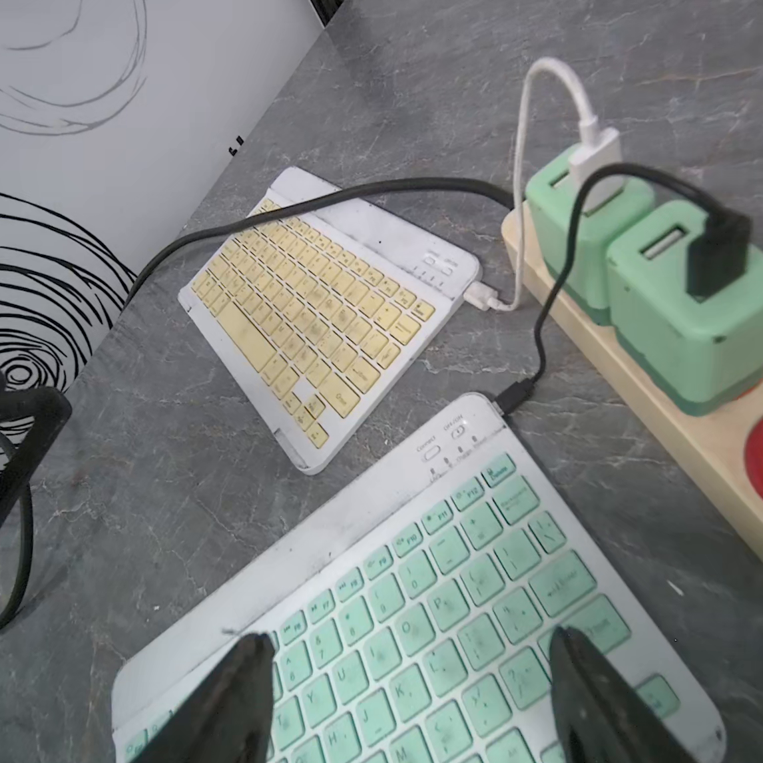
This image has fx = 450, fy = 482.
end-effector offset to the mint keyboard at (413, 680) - Left by 0.0 cm, down by 8.3 cm and forward by 4.8 cm.
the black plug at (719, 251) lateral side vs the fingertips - Right.
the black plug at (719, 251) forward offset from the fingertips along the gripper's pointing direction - 4.0 cm.
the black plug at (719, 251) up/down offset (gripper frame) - Up by 7.1 cm.
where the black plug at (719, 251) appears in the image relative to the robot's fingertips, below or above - Above.
